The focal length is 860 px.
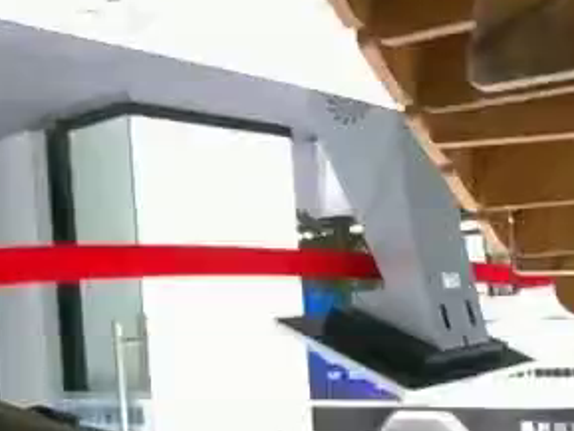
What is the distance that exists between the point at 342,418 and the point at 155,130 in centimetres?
623.1

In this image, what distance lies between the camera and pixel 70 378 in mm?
3763

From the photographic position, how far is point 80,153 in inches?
152.36

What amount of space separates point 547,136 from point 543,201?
0.098 ft

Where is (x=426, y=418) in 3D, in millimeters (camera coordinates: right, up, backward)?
(1439, -2095, -8664)

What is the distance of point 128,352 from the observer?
11.644ft

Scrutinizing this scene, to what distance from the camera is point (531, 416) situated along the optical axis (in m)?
7.955

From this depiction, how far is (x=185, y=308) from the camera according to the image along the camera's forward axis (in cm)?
367.4

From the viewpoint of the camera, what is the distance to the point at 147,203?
11.977 feet

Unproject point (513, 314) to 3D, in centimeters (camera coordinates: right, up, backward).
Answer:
(220.9, -96.7, -813.2)

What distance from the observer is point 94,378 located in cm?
365.4

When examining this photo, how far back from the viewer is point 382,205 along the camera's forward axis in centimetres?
159.1

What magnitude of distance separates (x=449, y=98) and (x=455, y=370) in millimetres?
1336

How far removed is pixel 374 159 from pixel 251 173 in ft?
8.322

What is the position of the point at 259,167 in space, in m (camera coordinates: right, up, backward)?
(-0.116, 0.219, -4.163)

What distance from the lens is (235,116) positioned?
4.142 m
